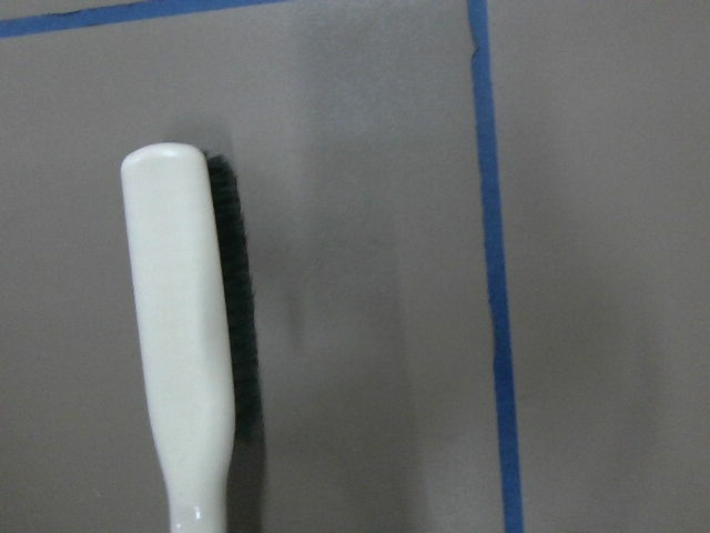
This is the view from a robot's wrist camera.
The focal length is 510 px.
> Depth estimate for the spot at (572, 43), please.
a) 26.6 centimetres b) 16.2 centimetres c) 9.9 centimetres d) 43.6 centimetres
a)
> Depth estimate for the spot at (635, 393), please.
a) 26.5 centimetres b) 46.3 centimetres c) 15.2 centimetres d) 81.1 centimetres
a)
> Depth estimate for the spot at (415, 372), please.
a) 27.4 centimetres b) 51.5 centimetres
a)
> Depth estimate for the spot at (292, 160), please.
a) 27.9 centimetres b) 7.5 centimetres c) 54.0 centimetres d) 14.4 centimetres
a)
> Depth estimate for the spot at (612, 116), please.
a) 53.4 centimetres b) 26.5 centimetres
b)
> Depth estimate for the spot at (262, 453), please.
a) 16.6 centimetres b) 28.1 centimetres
b)
